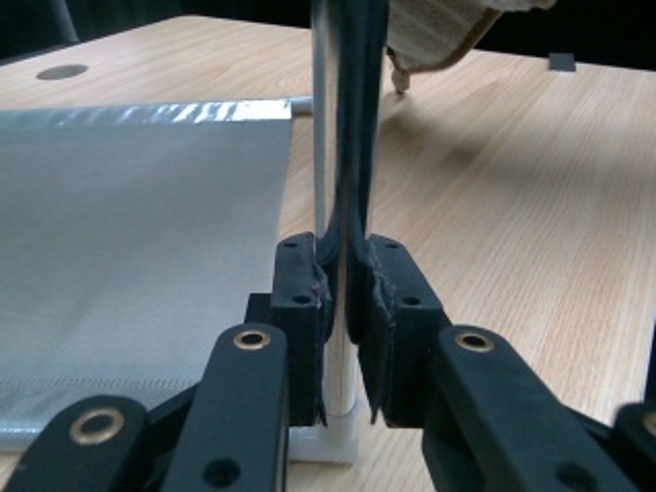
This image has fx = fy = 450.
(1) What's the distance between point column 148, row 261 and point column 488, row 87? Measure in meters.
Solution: About 0.308 meters, straight-line.
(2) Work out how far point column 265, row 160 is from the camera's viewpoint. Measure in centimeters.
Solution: Looks like 28.1 centimeters.
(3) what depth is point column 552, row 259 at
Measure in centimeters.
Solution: That's 20.5 centimeters.
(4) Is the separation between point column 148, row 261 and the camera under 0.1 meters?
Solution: no
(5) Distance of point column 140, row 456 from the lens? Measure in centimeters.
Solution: It's 5.5 centimeters away.
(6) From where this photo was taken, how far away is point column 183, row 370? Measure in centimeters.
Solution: Approximately 15.7 centimeters.
